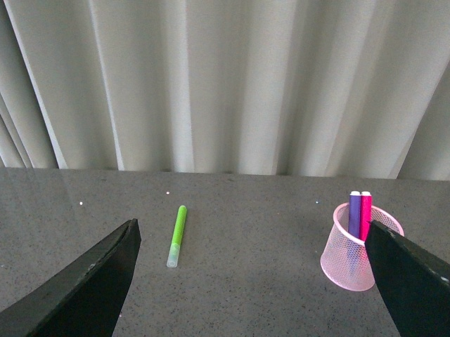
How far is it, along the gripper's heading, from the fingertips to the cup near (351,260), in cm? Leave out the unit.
18.6
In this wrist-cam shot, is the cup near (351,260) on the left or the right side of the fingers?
right
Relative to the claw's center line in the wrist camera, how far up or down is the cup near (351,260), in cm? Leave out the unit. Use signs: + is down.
21.9
